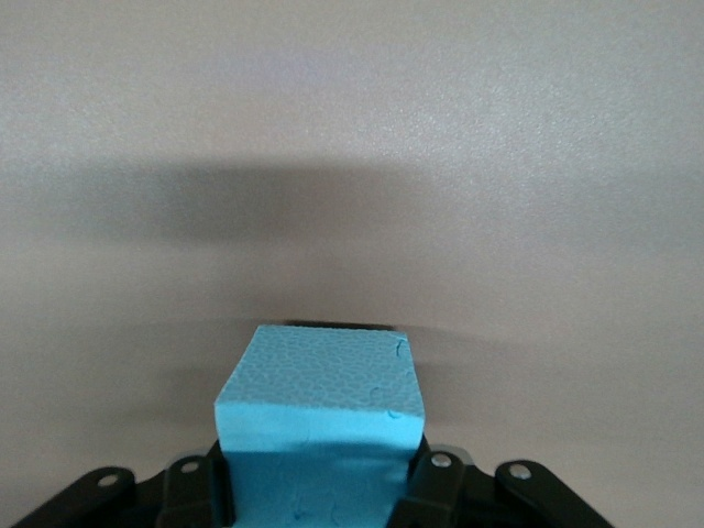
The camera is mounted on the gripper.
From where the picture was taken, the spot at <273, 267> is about 17.5cm away.
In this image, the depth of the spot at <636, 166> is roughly 16.0cm.
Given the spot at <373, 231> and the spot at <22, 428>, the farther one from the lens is the spot at <22, 428>.
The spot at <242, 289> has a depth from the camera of 17.7cm.
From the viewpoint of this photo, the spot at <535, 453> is 19.1cm away.
